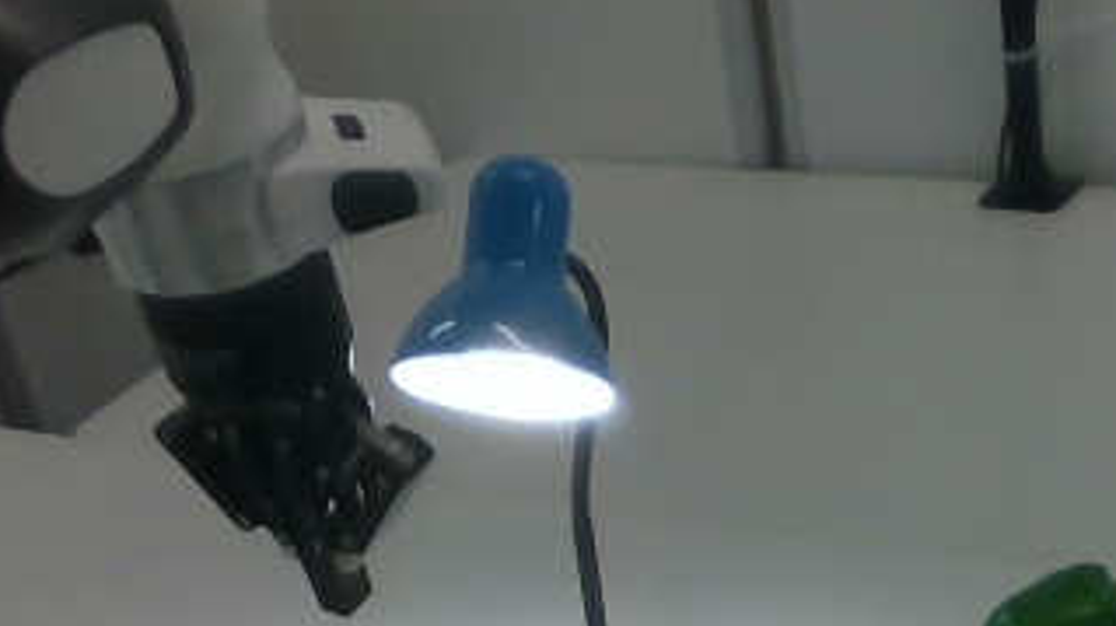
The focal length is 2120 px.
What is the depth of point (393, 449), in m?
0.853
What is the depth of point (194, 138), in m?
0.749
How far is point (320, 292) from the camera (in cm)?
82.2
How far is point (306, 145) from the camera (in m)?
0.785
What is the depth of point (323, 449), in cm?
85.6
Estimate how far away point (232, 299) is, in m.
0.805
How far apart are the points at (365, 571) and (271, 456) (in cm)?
7.9
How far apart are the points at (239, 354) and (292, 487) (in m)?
0.078
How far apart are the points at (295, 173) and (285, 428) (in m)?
0.118
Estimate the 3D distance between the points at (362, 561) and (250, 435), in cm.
7.8
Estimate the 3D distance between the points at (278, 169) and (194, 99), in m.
0.043
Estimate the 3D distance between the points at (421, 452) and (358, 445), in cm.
2.5
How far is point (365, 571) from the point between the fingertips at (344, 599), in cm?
2.4
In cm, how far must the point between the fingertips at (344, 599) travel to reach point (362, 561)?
2.8
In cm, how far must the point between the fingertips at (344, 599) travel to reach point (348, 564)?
3.3
